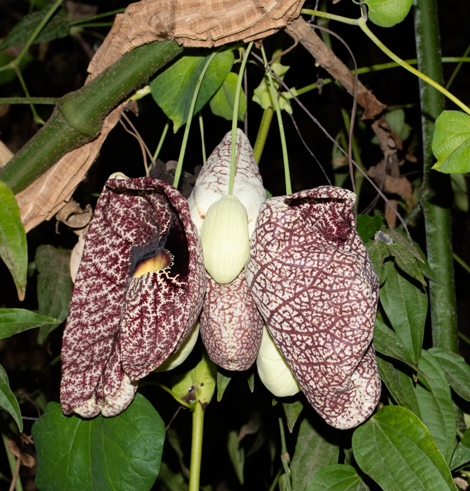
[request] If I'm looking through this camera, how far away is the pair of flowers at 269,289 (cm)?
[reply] 35.3 centimeters
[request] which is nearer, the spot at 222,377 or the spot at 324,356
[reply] The spot at 324,356
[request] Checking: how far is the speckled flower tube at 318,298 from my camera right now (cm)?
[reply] 34.1 centimeters
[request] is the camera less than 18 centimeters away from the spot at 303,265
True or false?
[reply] False
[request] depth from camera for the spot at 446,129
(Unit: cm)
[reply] 37.0 centimeters
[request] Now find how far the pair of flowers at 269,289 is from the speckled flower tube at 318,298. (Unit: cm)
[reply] 2.6 centimeters
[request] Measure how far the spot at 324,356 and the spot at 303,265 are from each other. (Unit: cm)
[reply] 4.5 centimeters
